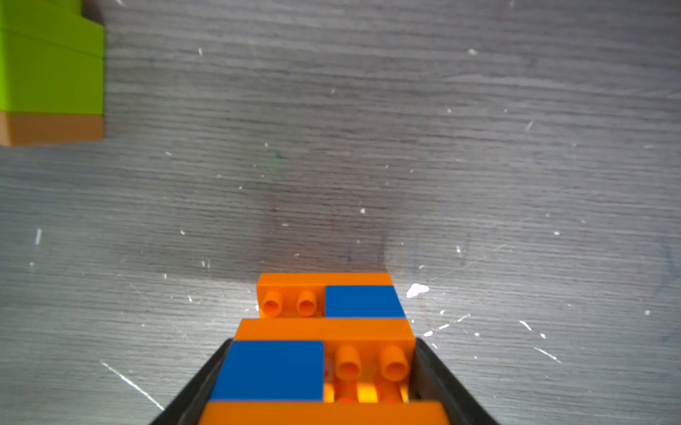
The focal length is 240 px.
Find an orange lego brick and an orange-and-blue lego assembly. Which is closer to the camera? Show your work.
Orange lego brick: at (308, 409), depth ~ 6.2 cm
Orange-and-blue lego assembly: at (320, 337), depth ~ 8.3 cm
Comparison: 6.2 < 8.3
Closer to the camera: orange lego brick
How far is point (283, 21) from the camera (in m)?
0.084
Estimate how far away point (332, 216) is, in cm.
10.7
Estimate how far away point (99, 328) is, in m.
0.131
